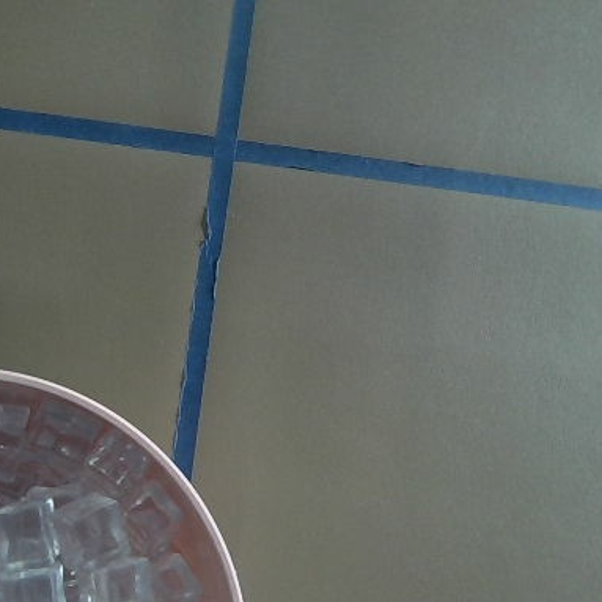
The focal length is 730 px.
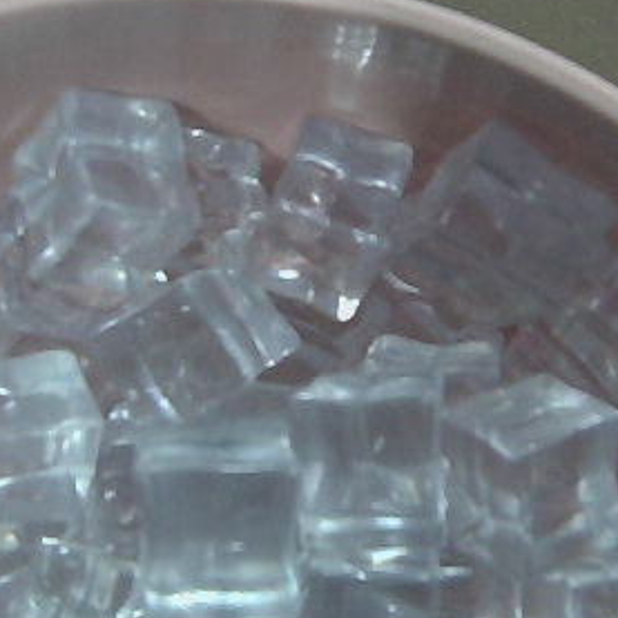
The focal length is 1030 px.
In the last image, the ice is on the right.
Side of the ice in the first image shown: left.
